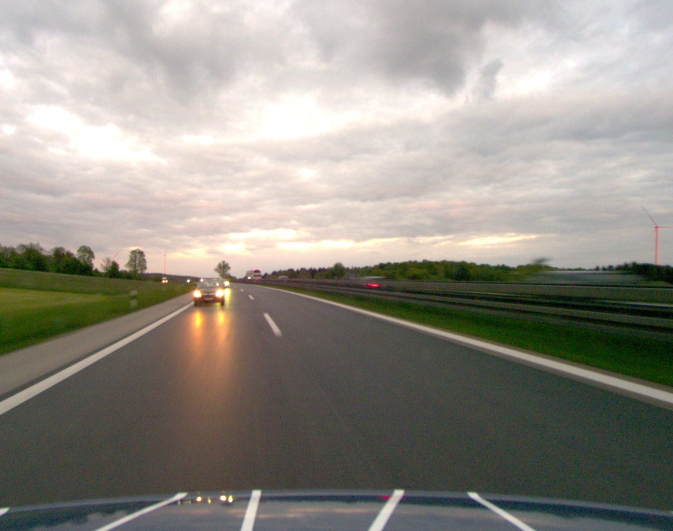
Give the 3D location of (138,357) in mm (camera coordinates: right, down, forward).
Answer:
(-4245, 1965, 8308)

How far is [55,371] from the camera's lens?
7033mm

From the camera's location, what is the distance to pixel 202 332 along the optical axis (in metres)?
12.3

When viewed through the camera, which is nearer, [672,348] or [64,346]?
[672,348]

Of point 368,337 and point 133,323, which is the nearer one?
point 368,337

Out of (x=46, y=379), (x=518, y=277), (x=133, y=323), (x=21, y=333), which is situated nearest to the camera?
(x=46, y=379)

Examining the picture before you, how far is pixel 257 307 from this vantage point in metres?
21.2

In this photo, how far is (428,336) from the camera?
437 inches

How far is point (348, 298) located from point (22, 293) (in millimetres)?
25882

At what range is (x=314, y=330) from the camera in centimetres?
1230

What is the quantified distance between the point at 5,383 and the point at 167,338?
198 inches

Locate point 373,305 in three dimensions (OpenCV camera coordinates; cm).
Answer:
(149, 186, 2005)

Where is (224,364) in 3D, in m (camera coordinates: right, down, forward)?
(-2.18, 1.90, 7.72)

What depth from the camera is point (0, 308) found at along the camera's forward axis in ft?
64.4

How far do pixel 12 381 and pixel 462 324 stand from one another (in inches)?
423

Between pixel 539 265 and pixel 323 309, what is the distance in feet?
81.3

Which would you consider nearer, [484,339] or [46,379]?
[46,379]

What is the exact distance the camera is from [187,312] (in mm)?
19209

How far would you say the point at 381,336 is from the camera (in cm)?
1127

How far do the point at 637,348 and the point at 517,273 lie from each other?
33.2 meters

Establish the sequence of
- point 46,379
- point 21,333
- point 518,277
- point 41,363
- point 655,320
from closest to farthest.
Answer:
1. point 46,379
2. point 41,363
3. point 655,320
4. point 21,333
5. point 518,277

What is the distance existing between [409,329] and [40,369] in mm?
9316

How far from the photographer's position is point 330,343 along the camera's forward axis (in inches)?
397
